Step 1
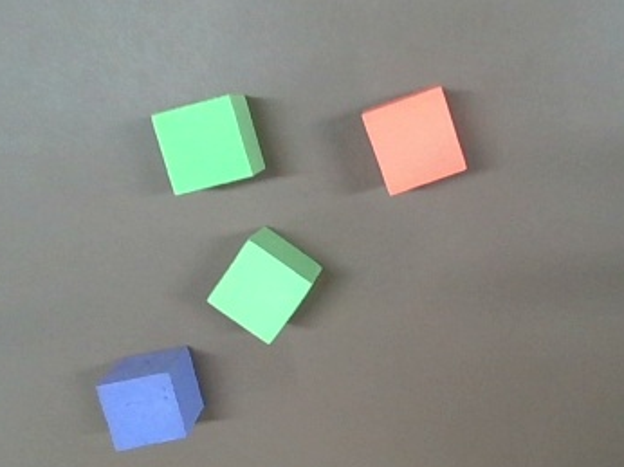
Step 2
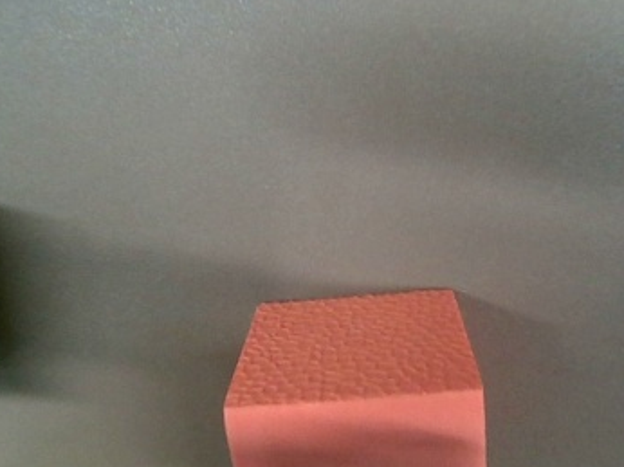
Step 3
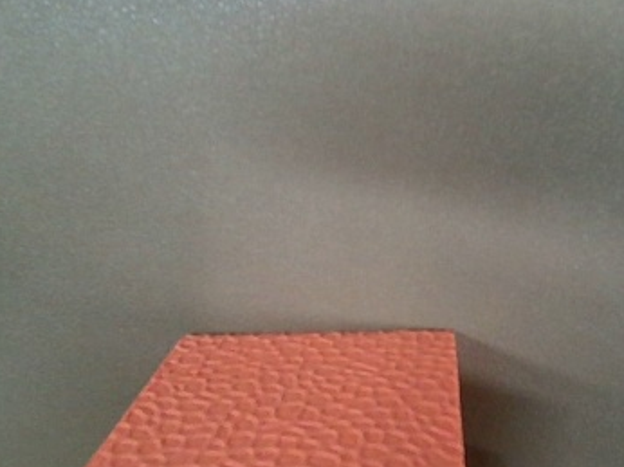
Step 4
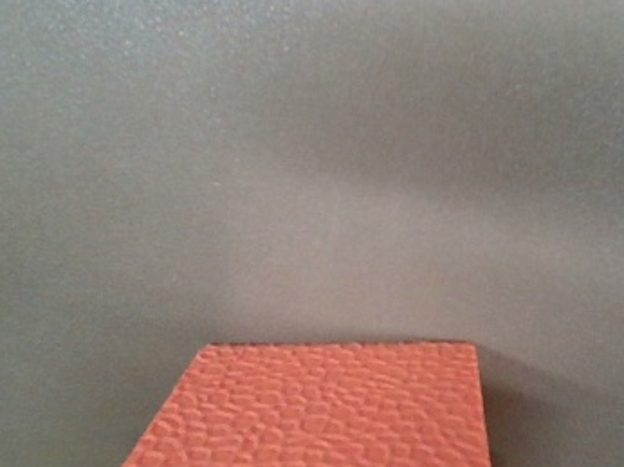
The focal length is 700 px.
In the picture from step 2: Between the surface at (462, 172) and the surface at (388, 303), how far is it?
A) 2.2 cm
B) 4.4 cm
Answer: B
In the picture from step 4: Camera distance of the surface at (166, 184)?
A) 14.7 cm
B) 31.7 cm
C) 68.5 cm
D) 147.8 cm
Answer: A
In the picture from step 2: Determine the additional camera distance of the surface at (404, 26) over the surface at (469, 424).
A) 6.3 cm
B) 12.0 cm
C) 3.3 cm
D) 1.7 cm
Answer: C
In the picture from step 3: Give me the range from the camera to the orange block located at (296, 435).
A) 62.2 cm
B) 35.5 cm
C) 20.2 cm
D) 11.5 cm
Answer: D
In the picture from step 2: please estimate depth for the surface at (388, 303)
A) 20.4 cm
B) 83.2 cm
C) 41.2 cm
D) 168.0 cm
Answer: A
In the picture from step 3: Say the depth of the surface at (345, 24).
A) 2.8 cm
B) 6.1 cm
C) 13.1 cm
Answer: C
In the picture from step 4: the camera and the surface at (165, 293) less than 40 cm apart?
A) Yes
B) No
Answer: A
